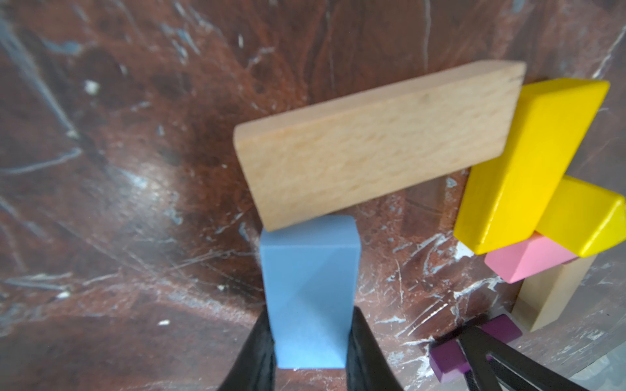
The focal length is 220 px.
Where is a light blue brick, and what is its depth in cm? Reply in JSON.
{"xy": [309, 253], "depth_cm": 6.4}
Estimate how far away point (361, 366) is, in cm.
6.6
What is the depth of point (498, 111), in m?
0.060
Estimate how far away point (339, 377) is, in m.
0.147
